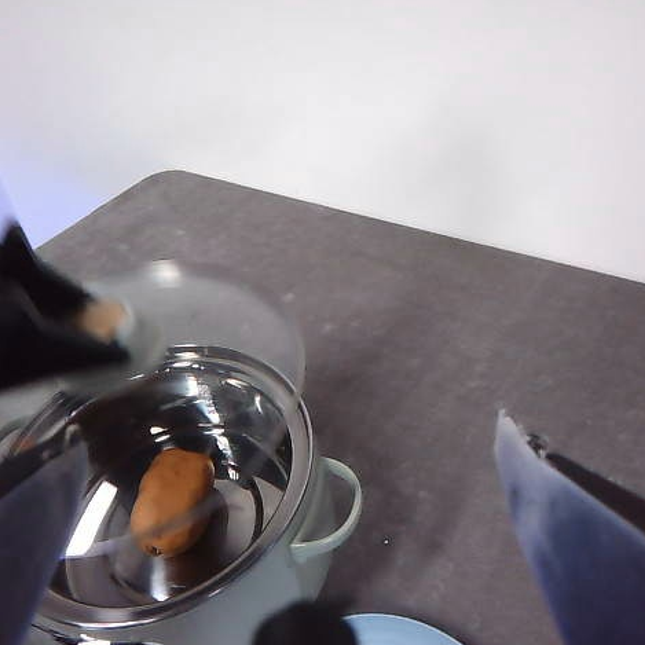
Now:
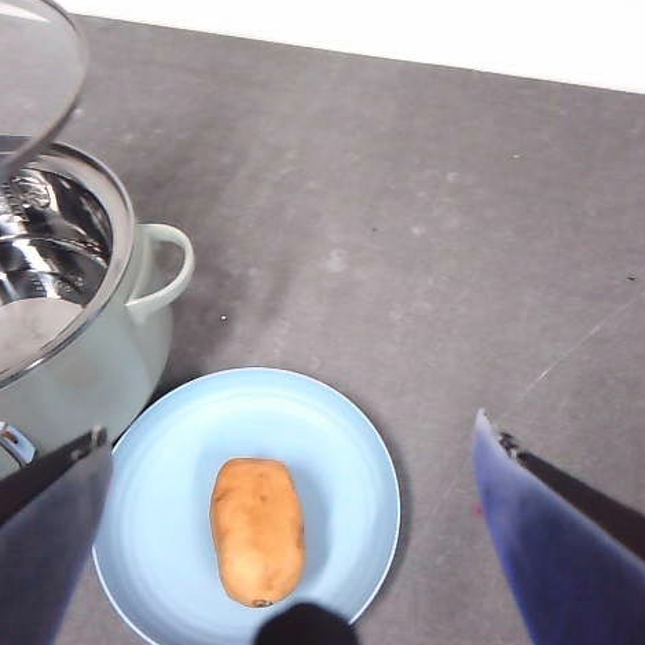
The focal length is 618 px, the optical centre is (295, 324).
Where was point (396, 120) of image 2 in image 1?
[602, 344]
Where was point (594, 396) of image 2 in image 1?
out of view
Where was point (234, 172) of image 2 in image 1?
[421, 378]
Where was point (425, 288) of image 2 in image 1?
hidden
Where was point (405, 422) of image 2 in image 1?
out of view
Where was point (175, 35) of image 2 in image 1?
[386, 228]
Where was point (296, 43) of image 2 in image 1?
[503, 246]
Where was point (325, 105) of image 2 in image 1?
[524, 317]
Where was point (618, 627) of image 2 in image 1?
on the gripper
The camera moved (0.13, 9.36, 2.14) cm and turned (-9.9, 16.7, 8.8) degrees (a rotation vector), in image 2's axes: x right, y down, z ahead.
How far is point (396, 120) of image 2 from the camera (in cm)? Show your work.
Match in image 1: (602, 344)
Lens distortion: small
With the camera's turn undone = (602, 344) rotated by (9.9, -16.7, -8.8) degrees = (395, 209)
Disparity in y = 209 - 120 = 89 px
Pixels from centre = 209 - 324 = -115 px
Depth = (focal length * move down - pixels from centre * move ahead) / disparity = (618 * 9.36 - (-115) * 2.14) / 89 = (5784.48 - (-246.1)) / 89 = 6030.58 / 89 = 67.8 cm
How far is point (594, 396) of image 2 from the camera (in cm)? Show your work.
Match in image 1: out of view, so can't triangulate
Estimated depth: about 46.9 cm
